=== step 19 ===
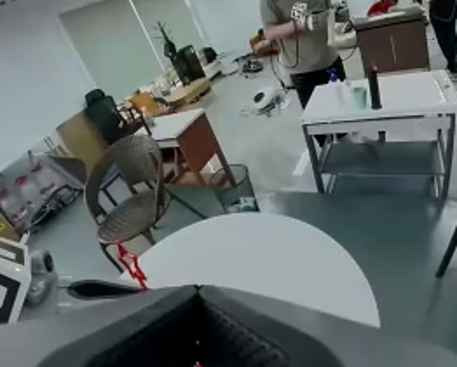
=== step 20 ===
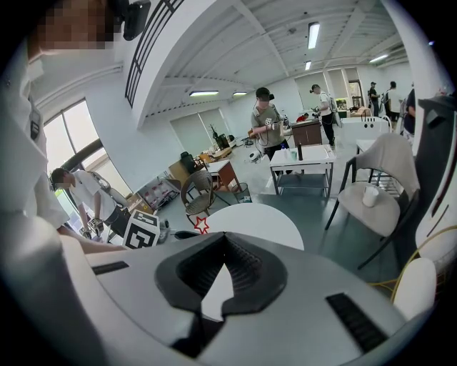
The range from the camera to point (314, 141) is 8.1 feet.
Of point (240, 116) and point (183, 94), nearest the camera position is point (183, 94).
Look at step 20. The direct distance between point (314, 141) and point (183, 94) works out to 14.0 feet.
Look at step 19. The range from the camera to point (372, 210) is 4.4 feet.
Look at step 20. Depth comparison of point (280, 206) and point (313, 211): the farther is point (280, 206).
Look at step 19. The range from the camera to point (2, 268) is 0.5 feet.
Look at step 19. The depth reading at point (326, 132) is 4.0 feet.
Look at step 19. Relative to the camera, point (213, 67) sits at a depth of 18.3 feet.
